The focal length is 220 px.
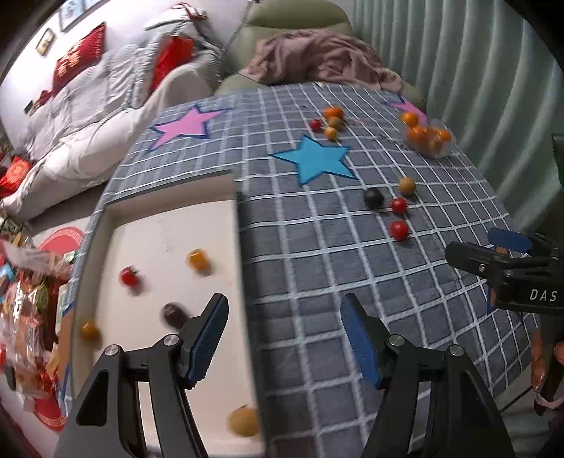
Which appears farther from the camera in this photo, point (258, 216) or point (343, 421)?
point (258, 216)

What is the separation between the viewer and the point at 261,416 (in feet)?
0.363

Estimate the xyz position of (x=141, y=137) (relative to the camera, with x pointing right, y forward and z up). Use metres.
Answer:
(-0.353, 0.405, 0.255)

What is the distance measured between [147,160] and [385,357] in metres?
0.458

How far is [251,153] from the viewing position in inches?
12.76

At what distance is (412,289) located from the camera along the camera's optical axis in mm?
192

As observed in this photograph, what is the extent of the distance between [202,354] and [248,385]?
109mm

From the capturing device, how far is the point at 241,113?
41.8 cm

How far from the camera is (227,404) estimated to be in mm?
140

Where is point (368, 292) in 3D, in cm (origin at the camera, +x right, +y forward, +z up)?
(8.1, 19.5, -5.0)

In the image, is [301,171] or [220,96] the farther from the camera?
[220,96]

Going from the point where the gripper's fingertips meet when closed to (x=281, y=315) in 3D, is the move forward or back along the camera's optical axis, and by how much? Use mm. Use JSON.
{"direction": "forward", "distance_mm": 56}

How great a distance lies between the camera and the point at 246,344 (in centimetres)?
15.0

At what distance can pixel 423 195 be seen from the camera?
10.48 inches

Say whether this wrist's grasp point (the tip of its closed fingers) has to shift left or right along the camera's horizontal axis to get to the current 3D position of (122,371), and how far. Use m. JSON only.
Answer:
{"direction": "left", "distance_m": 0.058}

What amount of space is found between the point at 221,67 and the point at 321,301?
1.384 meters

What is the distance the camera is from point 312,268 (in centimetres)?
21.2

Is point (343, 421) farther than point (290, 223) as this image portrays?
No

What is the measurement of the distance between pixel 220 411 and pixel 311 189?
26.5 cm

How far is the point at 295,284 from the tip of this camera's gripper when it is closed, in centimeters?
7.3

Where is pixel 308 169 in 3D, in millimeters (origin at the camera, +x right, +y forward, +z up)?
(35, 296, 102)

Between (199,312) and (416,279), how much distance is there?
22.2cm

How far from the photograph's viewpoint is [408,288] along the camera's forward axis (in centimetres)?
19.4

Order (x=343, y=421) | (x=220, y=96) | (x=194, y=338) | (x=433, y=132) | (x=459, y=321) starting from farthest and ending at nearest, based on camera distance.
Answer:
1. (x=220, y=96)
2. (x=433, y=132)
3. (x=459, y=321)
4. (x=343, y=421)
5. (x=194, y=338)

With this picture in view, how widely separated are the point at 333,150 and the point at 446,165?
0.758 ft

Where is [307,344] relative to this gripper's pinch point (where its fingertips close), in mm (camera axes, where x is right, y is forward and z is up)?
(20, 41, -54)

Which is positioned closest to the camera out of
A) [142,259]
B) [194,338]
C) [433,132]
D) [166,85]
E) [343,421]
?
[194,338]
